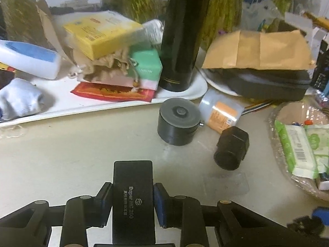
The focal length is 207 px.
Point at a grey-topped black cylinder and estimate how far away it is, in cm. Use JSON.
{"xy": [178, 121], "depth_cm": 26.4}
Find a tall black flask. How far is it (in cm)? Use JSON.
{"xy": [184, 28], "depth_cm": 27.2}
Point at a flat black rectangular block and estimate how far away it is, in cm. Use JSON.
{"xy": [133, 200], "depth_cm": 13.4}
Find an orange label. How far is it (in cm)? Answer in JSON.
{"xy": [220, 114], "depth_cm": 27.3}
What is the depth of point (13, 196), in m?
0.225
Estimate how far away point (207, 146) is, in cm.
28.8
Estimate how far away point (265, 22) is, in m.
0.398
